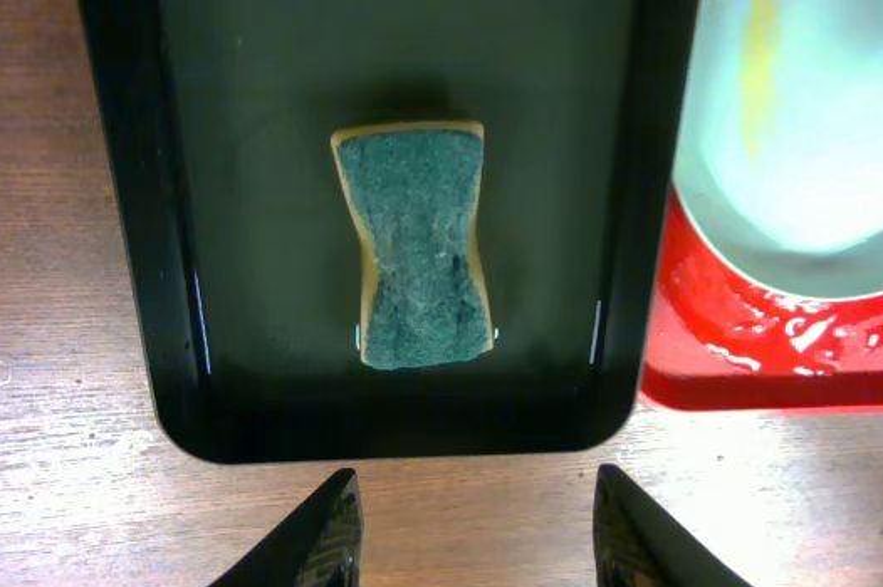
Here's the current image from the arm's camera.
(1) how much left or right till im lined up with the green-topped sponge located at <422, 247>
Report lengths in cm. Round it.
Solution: Left by 2 cm.
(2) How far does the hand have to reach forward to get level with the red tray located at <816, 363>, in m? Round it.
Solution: 0.17 m.
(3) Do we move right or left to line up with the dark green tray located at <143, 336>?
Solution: Left.
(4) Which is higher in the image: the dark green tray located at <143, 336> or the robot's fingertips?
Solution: The dark green tray located at <143, 336>.
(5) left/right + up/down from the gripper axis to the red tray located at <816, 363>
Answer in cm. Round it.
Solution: Right by 17 cm and down by 8 cm.
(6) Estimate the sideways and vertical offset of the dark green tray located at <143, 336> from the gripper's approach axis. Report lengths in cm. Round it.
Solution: Left by 12 cm and down by 2 cm.
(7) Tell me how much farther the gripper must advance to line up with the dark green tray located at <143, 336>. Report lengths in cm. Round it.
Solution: 9 cm.
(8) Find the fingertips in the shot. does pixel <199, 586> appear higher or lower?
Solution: Lower.
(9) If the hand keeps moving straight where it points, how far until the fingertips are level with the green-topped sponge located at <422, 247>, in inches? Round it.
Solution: 5 in.
